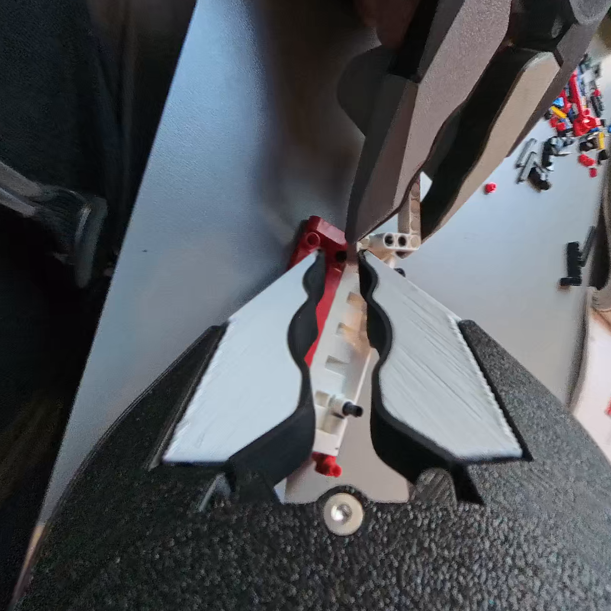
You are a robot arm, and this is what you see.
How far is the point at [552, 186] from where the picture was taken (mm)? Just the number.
272
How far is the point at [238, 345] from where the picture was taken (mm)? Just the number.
91
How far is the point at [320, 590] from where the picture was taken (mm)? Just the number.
46
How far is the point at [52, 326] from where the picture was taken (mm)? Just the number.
129
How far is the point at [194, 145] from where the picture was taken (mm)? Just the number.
143
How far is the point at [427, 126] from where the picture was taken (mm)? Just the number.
116
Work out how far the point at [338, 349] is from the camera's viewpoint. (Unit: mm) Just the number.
168
